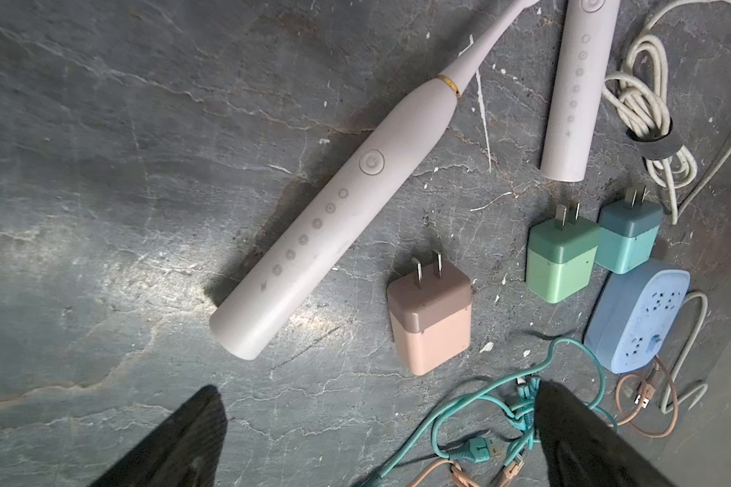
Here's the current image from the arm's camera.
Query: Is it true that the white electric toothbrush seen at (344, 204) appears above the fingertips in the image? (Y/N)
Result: Y
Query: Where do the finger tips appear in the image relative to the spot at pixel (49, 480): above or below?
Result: above
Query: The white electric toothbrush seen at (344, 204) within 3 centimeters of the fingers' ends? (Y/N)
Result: N
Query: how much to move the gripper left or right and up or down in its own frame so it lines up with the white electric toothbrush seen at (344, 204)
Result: left by 1.5 centimeters, up by 2.7 centimeters
